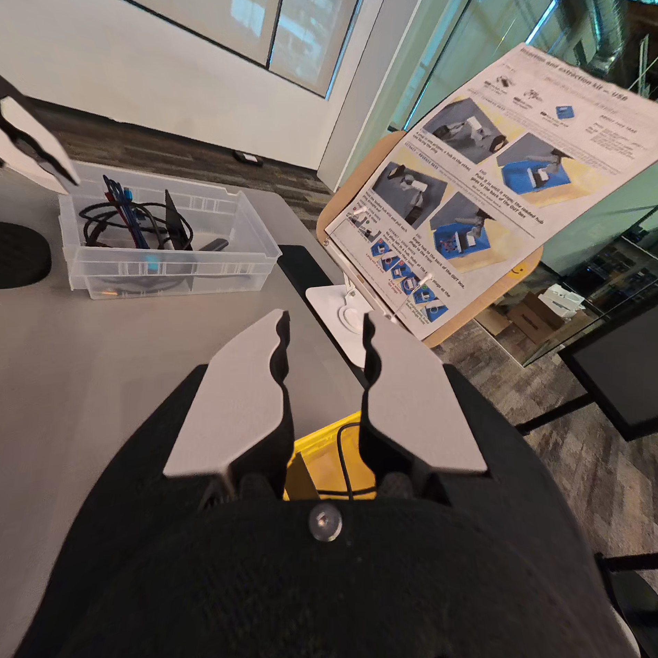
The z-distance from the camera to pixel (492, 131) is 41.2 centimetres.
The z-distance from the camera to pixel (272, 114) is 276.0 centimetres.
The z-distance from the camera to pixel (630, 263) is 471.4 centimetres.
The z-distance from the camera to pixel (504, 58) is 44.4 centimetres.
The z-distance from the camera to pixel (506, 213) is 38.0 centimetres.
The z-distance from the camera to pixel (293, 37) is 244.6 centimetres.
